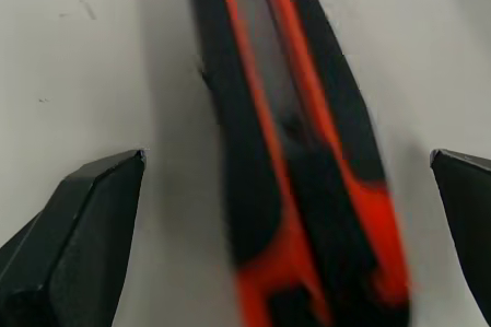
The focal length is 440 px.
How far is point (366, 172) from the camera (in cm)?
8.4
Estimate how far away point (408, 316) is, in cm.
7.6
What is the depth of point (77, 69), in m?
0.10
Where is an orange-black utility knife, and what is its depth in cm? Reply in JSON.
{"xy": [316, 248], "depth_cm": 7.5}
